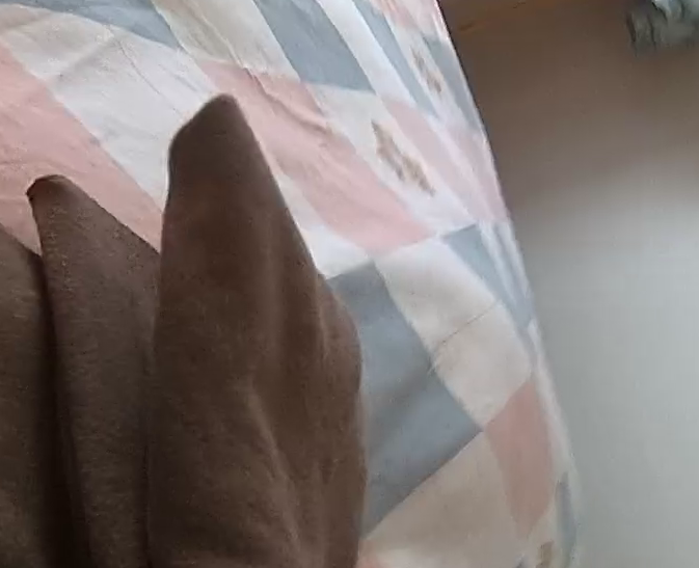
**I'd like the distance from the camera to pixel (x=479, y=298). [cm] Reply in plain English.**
The estimated depth of pixel (x=479, y=298) from the camera is 53.0 centimetres.

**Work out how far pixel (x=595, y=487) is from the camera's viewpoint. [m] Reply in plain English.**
Pixel (x=595, y=487) lies at roughly 1.691 metres from the camera.

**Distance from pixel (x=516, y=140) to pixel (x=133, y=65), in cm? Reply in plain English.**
Between pixel (x=133, y=65) and pixel (x=516, y=140), the distance is 190.5 centimetres.

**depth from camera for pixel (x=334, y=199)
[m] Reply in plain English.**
The camera is separated from pixel (x=334, y=199) by 0.411 metres.

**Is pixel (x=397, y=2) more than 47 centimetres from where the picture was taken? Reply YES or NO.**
YES.

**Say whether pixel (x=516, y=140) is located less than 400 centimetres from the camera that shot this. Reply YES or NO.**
YES.

